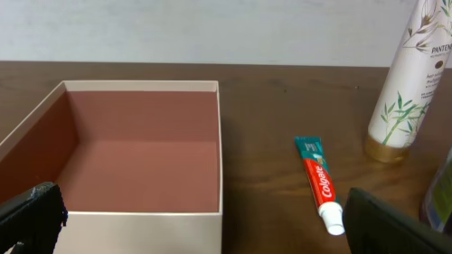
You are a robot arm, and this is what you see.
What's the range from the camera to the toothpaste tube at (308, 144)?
~373 mm.
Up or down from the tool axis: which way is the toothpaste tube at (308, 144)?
Down.
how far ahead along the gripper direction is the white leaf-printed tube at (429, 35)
~206 mm.
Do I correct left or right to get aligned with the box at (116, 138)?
Left.
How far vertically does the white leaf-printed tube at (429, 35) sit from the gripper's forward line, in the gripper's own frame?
Up 15 mm.
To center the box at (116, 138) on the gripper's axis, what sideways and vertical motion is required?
Left 113 mm and down 137 mm.
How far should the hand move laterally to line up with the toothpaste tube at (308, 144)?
Right 138 mm.
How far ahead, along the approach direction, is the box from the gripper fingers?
~266 mm.
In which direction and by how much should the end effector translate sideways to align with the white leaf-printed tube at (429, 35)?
Right 217 mm.
